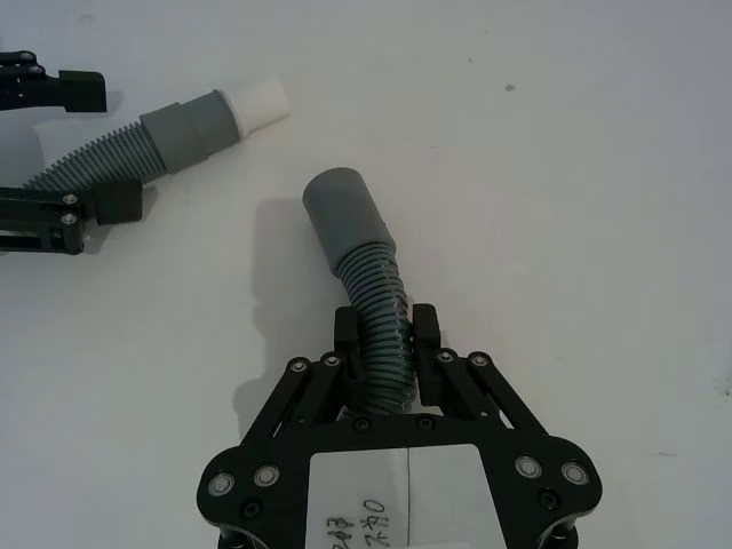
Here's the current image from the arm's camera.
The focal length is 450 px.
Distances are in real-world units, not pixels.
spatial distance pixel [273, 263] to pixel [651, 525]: 15.7 centimeters
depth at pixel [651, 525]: 14.2 centimeters
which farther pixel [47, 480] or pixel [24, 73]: pixel [24, 73]
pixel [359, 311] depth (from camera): 16.2 centimeters
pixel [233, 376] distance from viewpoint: 15.9 centimeters
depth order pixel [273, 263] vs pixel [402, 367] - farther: pixel [273, 263]
